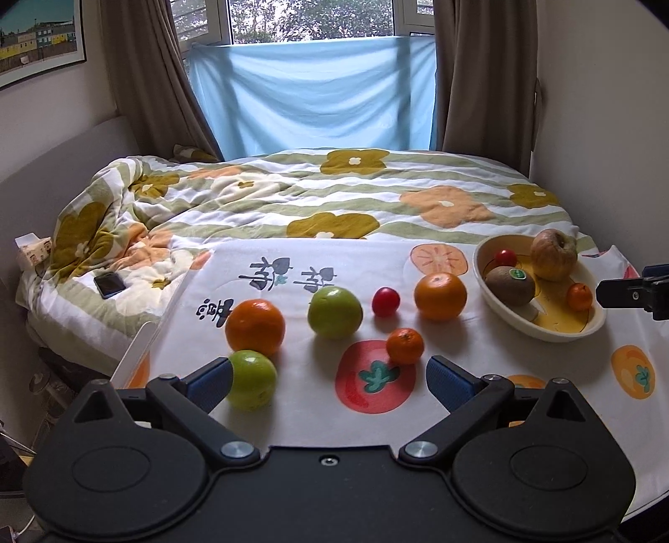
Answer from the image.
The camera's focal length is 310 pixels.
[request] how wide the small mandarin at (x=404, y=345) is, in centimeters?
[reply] 3.7
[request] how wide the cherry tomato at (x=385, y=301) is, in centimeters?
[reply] 3.2
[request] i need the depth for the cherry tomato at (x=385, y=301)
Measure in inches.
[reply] 13.1
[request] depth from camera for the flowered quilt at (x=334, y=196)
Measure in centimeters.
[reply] 98.5
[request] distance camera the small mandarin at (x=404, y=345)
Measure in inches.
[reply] 11.0
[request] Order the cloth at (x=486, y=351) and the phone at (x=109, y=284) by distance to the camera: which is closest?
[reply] cloth
